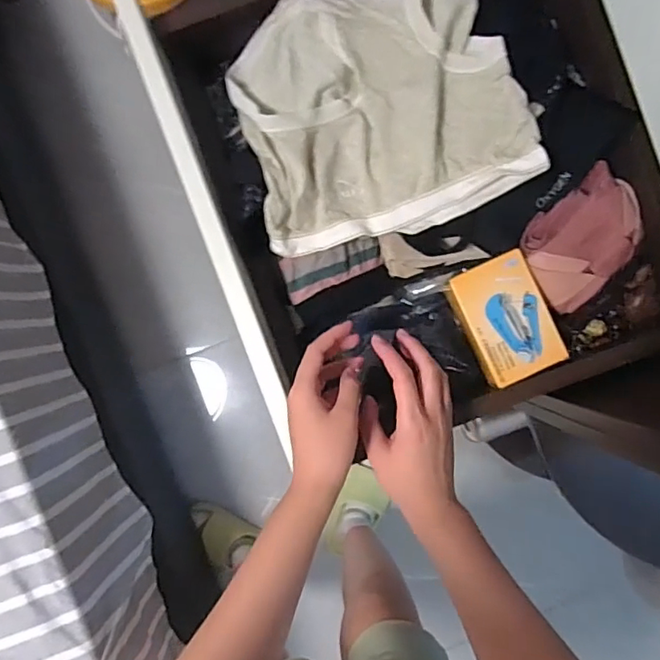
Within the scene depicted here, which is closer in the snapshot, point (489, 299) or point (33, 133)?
point (489, 299)

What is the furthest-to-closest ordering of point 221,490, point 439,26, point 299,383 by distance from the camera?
point 221,490 → point 439,26 → point 299,383

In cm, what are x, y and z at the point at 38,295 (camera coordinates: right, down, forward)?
(-46.0, -5.4, 87.9)

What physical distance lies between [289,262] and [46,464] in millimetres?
484

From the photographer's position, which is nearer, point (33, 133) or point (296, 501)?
point (296, 501)

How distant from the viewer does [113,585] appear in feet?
2.59

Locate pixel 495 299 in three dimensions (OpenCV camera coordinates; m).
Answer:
(0.155, -0.028, 0.507)

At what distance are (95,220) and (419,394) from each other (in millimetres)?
947

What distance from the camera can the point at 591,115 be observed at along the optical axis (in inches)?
21.13

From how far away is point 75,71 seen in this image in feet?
3.81

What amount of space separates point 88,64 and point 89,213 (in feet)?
1.06

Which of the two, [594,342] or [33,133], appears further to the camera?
[33,133]

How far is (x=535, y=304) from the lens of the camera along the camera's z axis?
504 mm

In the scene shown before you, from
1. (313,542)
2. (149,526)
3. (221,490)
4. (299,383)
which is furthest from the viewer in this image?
(221,490)

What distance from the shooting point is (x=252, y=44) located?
0.54 metres

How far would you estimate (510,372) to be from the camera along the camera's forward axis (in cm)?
50.6

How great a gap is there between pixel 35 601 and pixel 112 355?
0.52 m

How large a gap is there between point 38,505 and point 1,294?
1.003ft

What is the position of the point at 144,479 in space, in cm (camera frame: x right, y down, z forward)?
(-36.6, 29.6, 108.0)

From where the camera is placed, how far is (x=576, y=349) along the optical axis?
553 millimetres

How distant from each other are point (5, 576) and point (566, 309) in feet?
2.46

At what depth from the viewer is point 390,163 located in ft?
1.61

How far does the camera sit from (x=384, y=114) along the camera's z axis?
0.50m
